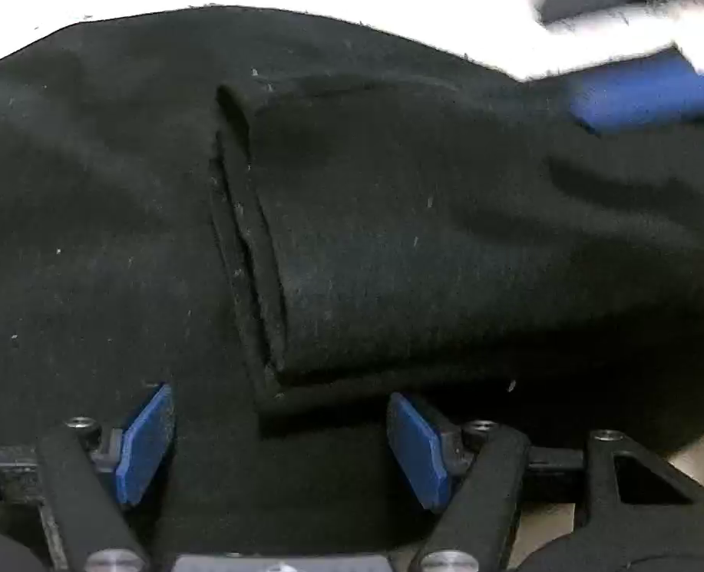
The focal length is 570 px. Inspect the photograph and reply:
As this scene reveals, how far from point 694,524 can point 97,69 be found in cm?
22.3

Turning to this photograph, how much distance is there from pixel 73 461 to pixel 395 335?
7.8 cm

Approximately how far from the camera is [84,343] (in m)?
0.14

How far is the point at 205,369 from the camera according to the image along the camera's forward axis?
143 mm

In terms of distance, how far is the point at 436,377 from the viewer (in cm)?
13.7

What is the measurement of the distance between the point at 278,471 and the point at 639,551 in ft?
0.30

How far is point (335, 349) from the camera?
13.2cm

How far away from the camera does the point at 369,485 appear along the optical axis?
0.443 ft

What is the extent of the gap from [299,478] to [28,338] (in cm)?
8.3

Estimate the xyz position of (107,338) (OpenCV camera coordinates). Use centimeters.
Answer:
(-6.5, 1.5, 14.2)

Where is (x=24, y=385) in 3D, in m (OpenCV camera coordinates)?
(-0.086, 0.028, 0.133)

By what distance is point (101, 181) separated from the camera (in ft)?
0.55

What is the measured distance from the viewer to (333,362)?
5.21 inches

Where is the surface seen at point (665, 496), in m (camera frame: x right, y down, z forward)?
(0.052, 0.034, 0.078)

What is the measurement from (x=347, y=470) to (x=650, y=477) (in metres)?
0.07

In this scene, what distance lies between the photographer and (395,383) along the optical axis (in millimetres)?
135

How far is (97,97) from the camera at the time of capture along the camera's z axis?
186 millimetres

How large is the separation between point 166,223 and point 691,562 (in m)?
0.15
